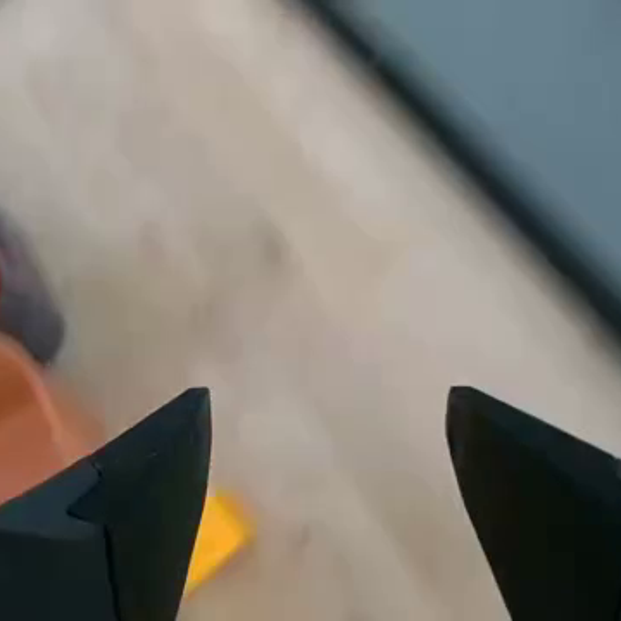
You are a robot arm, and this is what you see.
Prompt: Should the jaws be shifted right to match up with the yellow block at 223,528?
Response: No.

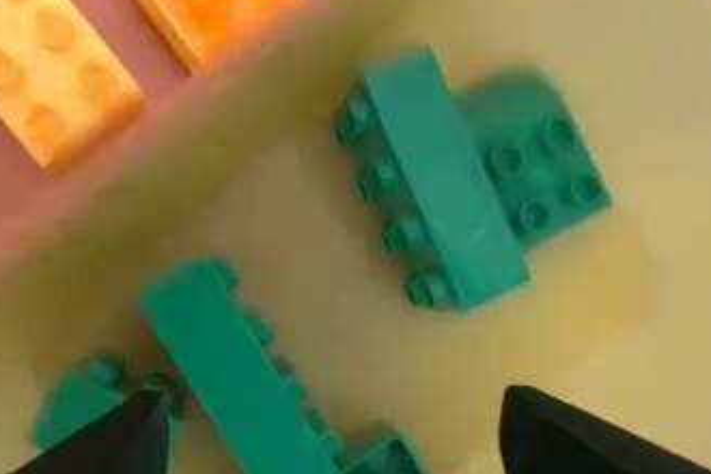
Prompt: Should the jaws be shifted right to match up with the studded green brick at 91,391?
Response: No.

